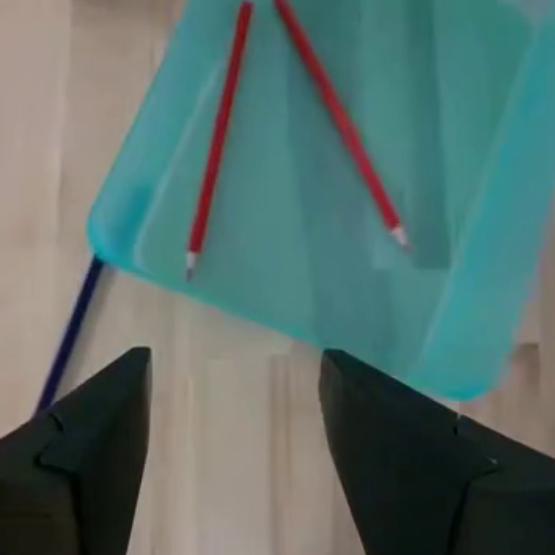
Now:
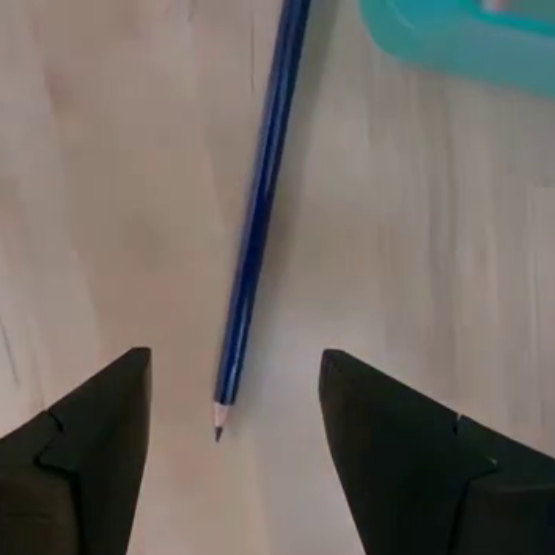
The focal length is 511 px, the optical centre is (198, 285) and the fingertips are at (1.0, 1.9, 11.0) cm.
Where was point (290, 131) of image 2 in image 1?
[92, 307]
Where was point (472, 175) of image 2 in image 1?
[180, 347]
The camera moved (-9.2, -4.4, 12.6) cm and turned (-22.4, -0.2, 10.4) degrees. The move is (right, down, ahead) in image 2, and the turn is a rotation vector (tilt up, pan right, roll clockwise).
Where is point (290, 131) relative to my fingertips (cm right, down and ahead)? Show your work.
Same point in image 1: (92, 307)
Lens distortion: small
Without the rotation = (92, 307) rotated by (22.4, 0.2, -10.4) degrees = (75, 121)
Parallax in x = 75 − 290 = -215 px
Pixels from centre = 75 − 198 = -123 px
Depth = (focal length × move right − pixels from centre × move ahead) / parallax = (511 × (-9.2) − (-123) × 12.6) / (-215) = (-4701.2 − (-1549.8)) / (-215) = -3151.4 / (-215) = 14.7 cm
Right of the camera = (x − centre x) × depth / focal length = (290 − 198) × 14.7 / 511 = 2.6 cm
Down from the camera = (y − centre y) × depth / focal length = (131 − 285) × 14.7 / 511 = -4.4 cm
From the fingertips = (right, down, depth) − fingertips = (2.6, -4.4, 14.7) − (1.0, 1.9, 11.0) = (1.6, -6.3, 3.7) cm
Between the fingers? no
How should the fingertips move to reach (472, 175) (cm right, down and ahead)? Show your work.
Same point in image 1: (180, 347)
Lens distortion: small
Without the rotation = (180, 347) rotated by (22.4, 0.2, -10.4) degrees = (174, 147)
Parallax in x = 174 − 472 = -298 px
Pixels from centre = 174 − 198 = -24 px
Depth = (focal length × move right − pixels from centre × move ahead) / parallax = (511 × (-9.2) − (-24) × 12.6) / (-298) = (-4701.2 − (-302.4)) / (-298) = -4398.8 / (-298) = 14.8 cm
Right of the camera = (x − centre x) × depth / focal length = (472 − 198) × 14.8 / 511 = 7.9 cm
Down from the camera = (y − centre y) × depth / focal length = (175 − 285) × 14.8 / 511 = -3.2 cm
From the fingertips = (right, down, depth) − fingertips = (7.9, -3.2, 14.8) − (1.0, 1.9, 11.0) = (6.9, -5.1, 3.8) cm
Between the fingers? no
